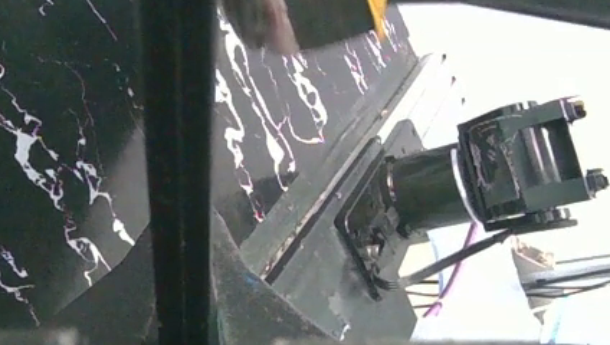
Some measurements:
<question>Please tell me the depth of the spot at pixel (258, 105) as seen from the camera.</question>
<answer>Around 15.6 in.</answer>
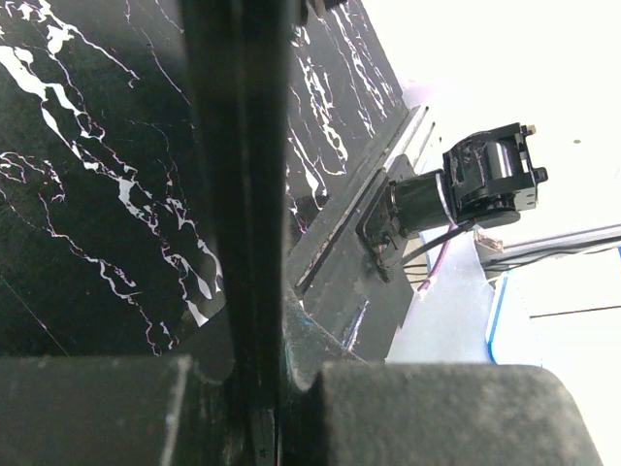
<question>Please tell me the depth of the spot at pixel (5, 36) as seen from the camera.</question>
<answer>Around 7.2 in.</answer>
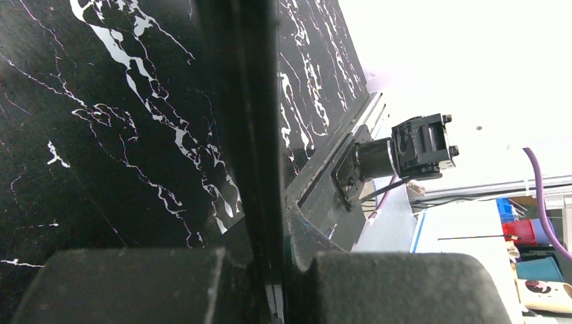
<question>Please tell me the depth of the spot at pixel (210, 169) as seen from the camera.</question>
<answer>Around 9.4 in.</answer>
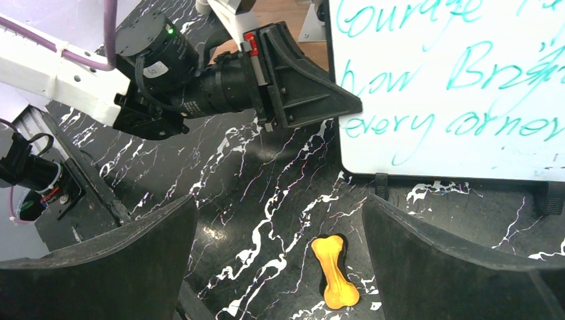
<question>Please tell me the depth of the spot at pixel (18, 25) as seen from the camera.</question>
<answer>Around 10.8 in.</answer>
